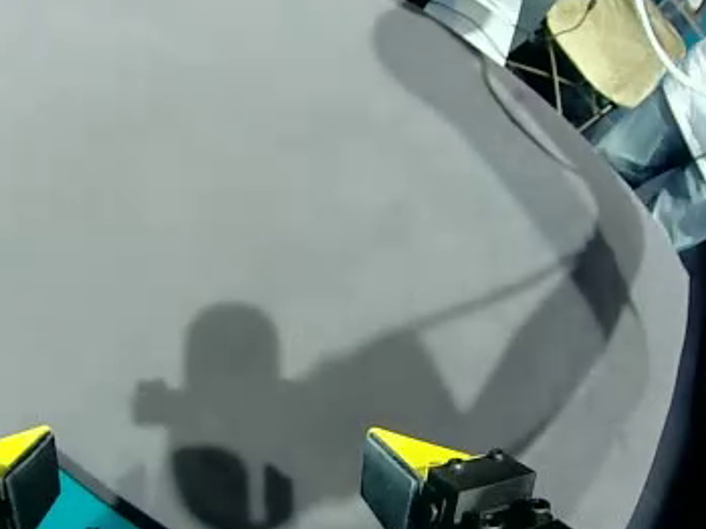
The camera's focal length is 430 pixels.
### depth from camera for the spot at (204, 196)
No need to be exact.
About 323 millimeters from the camera.

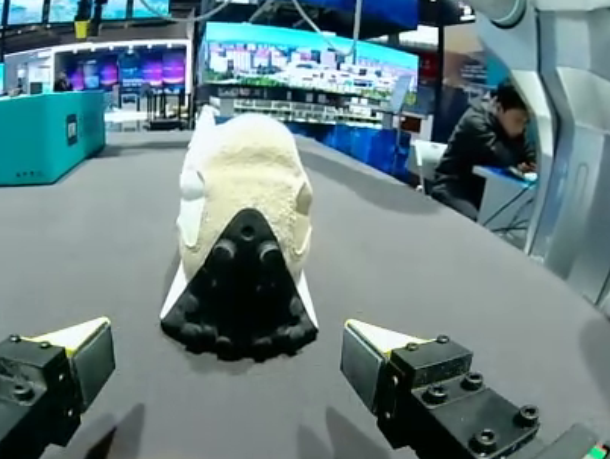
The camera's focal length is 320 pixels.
### depth from camera for the spot at (337, 380)
No need to be exact.
About 159 millimeters from the camera.

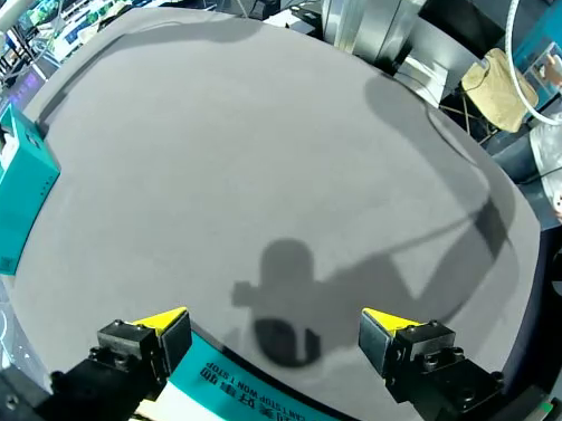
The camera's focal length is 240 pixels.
### depth from camera for the spot at (112, 312)
No need to be exact.
About 274 millimeters from the camera.

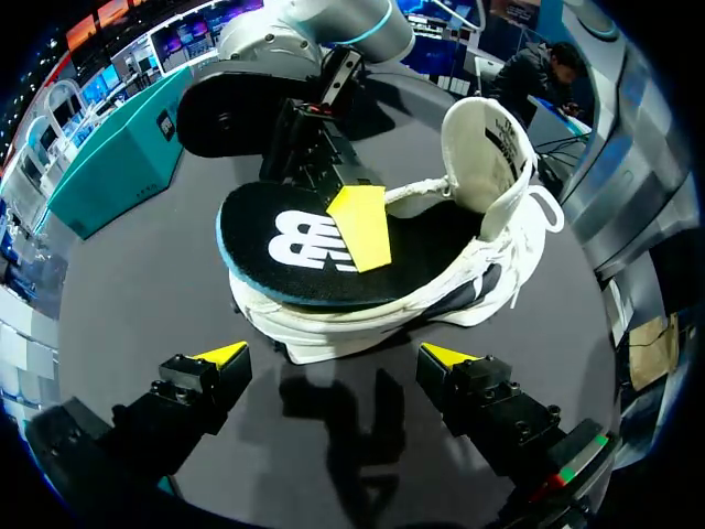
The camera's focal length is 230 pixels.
### depth from camera for the spot at (166, 135)
No need to be exact.
About 271 millimeters from the camera.

